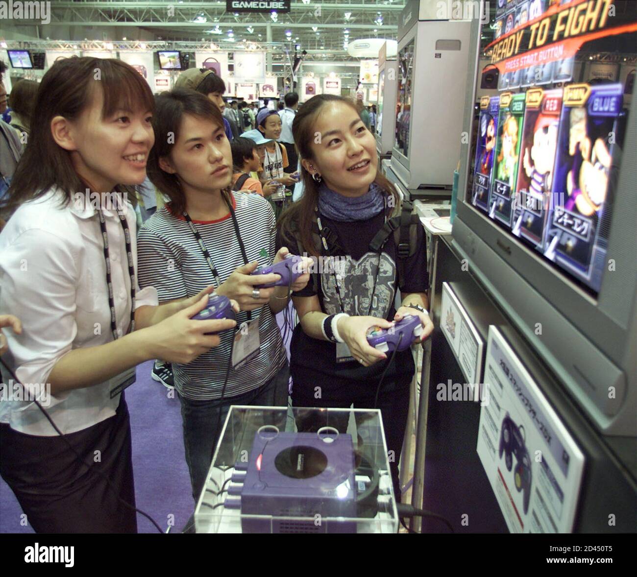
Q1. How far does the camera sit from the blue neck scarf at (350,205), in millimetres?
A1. around 1772 mm

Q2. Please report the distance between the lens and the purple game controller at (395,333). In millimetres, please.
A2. around 1452 mm

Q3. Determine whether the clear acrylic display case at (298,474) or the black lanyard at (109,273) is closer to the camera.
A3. the clear acrylic display case

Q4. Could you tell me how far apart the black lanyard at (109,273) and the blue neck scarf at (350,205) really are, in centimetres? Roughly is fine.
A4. around 62 cm

